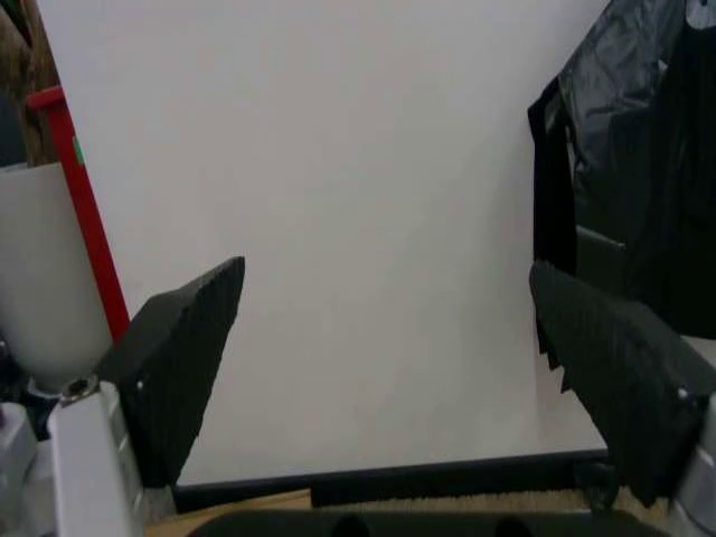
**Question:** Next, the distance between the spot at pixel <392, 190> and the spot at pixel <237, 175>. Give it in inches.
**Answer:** Around 8.4 in, point to point.

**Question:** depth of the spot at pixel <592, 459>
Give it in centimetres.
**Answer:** Somewhere near 57.9 cm.

